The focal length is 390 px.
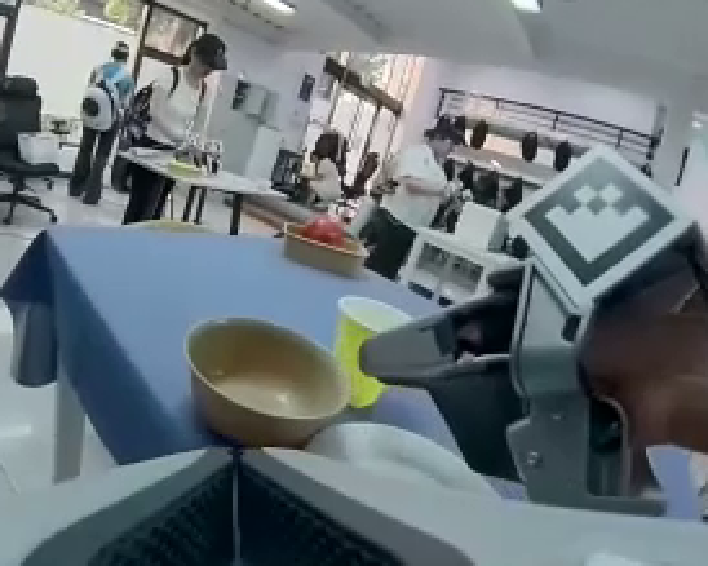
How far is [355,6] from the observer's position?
154.46 inches

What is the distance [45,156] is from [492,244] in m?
3.26

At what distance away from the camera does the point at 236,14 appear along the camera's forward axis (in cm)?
434.7

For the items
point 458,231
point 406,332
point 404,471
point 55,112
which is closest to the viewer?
point 406,332

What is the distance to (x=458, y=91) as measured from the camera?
5309mm

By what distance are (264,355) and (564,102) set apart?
5.83 metres

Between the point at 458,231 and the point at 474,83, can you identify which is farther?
the point at 474,83

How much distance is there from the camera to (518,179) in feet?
11.47

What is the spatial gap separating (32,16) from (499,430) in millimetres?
5107

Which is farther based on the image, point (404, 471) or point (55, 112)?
point (55, 112)

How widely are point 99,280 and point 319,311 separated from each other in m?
0.28

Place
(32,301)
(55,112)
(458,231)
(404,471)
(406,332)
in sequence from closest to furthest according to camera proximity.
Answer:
(406,332), (404,471), (32,301), (458,231), (55,112)

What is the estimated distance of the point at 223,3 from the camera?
4.16 meters

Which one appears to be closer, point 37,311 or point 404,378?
point 404,378

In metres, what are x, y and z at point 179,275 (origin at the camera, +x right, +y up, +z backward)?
(-0.219, 0.009, -0.460)

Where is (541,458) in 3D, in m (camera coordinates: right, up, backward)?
(0.087, -0.078, -0.173)

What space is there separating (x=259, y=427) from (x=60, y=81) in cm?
496.4

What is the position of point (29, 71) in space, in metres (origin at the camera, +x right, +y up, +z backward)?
(-3.374, 2.367, -2.891)

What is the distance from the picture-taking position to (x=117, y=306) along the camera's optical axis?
328mm

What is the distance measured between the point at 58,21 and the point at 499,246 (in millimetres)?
4947

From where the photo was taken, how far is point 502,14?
10.686 ft

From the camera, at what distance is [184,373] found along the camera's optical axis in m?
0.29

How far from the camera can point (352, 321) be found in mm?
321
